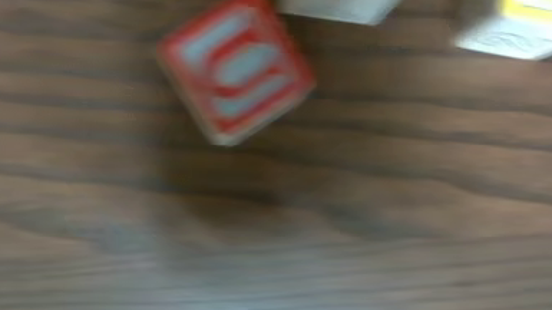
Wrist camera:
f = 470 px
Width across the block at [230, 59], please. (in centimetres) Just about 3.2 centimetres.
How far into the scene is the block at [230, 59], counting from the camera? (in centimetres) I'd estimate 12.3 centimetres.
